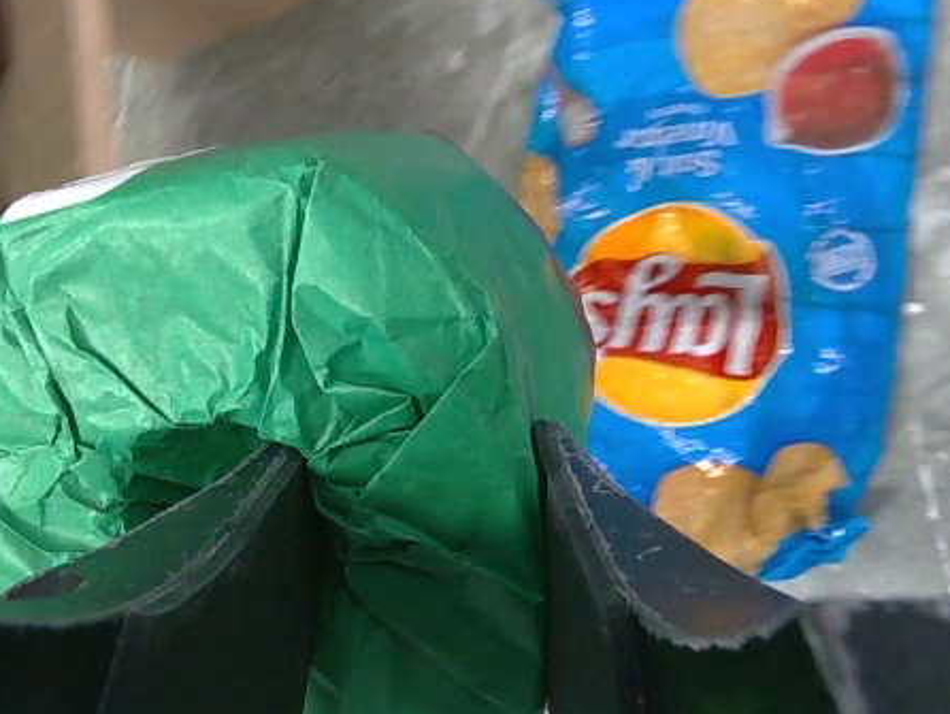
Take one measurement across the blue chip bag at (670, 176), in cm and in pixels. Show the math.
Actual span ≈ 16.4 cm
Endpoints: (529, 160), (908, 205)
Span in pixels = √((908 − 529)² + (205 − 160)²) = 382 px
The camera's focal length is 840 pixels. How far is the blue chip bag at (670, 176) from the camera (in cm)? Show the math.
Depth = focal length × actual span ÷ span in pixels = 840 × 16.4 ÷ 382 = 36.1 cm
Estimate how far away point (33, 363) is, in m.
0.124
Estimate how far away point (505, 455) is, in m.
0.110
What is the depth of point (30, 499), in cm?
12.8
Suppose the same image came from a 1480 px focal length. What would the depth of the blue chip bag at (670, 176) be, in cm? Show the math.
Depth = focal length × actual span ÷ span in pixels = 1480 × 16.4 ÷ 382 = 63.5 cm
